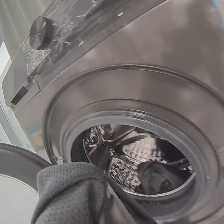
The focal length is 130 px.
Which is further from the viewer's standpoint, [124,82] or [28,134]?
[28,134]

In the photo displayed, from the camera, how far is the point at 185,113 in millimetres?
168

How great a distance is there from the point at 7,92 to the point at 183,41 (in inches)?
17.06

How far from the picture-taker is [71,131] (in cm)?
26.3

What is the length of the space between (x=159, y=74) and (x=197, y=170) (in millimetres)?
161

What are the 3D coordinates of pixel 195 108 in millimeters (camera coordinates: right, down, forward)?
(109, -4, 158)

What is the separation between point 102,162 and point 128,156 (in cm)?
15.3

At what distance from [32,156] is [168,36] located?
391 millimetres

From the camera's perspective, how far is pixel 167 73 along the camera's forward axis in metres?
0.153

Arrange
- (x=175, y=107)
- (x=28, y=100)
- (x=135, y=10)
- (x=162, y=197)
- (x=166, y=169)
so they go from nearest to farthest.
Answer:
1. (x=135, y=10)
2. (x=175, y=107)
3. (x=28, y=100)
4. (x=162, y=197)
5. (x=166, y=169)

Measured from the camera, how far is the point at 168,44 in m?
0.136

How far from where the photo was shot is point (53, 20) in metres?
0.171

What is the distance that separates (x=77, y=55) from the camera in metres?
0.183

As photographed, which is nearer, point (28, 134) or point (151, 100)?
point (151, 100)

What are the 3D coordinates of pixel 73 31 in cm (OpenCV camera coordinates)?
(-5.1, -11.6, 16.1)

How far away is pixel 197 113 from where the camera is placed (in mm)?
160

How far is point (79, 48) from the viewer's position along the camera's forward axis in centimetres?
17.6
